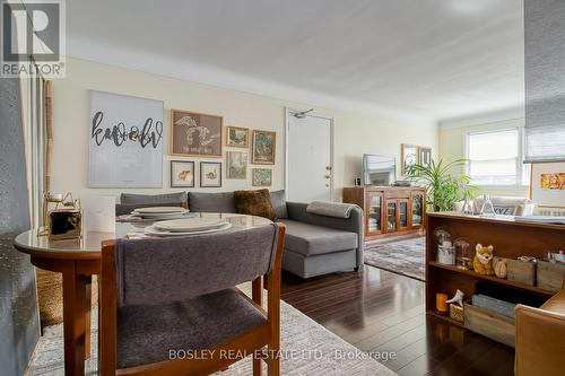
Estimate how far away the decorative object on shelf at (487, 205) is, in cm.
190.9
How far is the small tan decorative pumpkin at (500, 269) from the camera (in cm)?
162.9
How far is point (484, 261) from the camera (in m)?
1.706
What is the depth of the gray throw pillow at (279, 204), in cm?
363.3
